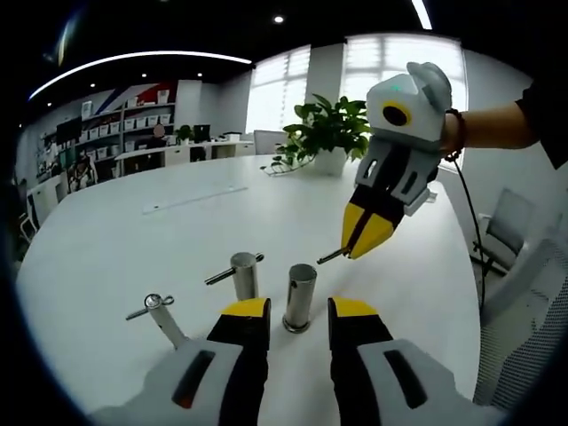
Is the surface at (256,145) more remote from the camera than the surface at (272,280)? Yes or no?
yes
what is distance of the surface at (252,256) to the camera
In inches, please.
5.4 in
Give me the range from the camera to the surface at (193,111). In inches, please.
167.6 in
Say the depth of the surface at (381,261). In inches, please.
9.9 in
closer one? the surface at (227,180) / the surface at (263,91)
the surface at (227,180)
I want to know how far the surface at (272,280) is from the surface at (193,111). In inches, please.
232.7 in
